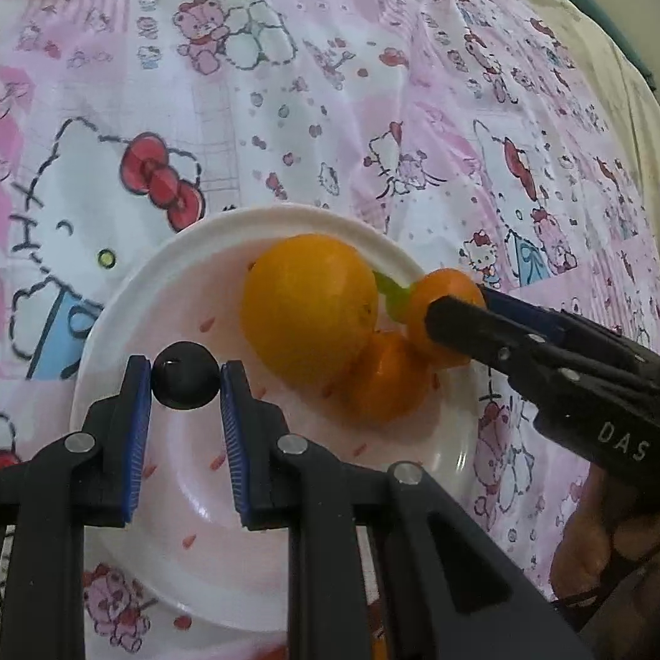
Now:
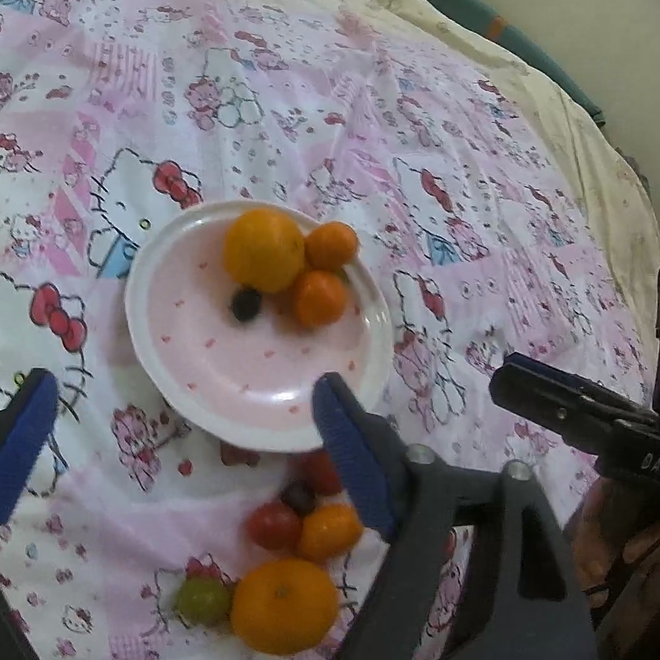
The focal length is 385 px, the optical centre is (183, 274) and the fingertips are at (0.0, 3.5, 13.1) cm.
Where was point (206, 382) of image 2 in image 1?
[212, 529]
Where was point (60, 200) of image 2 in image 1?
out of view
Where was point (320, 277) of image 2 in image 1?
[399, 354]
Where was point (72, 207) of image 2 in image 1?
out of view
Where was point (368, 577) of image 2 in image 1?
out of view
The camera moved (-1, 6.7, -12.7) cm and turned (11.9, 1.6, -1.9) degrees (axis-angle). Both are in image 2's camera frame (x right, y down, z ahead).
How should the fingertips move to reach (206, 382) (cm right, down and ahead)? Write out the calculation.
In image 1: (212, 529)
Lens distortion: too large to triangulate
Depth by eye ≈ 24.4 cm
Right of the camera ≈ 1.5 cm
Down from the camera ≈ 7.1 cm
Offset = (right, down, depth) - fingertips = (1.5, 7.1, 24.4) - (0.0, 3.5, 13.1) = (1.5, 3.6, 11.3) cm
Between the fingers? no
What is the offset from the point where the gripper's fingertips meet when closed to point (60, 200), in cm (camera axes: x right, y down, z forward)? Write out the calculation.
In image 1: out of view, so can't triangulate
Depth by eye ≈ 27.7 cm
Right of the camera ≈ -9.3 cm
Down from the camera ≈ -5.6 cm
Offset = (right, down, depth) - fingertips = (-9.3, -5.6, 27.7) - (0.0, 3.5, 13.1) = (-9.3, -9.1, 14.6) cm
Between the fingers? no
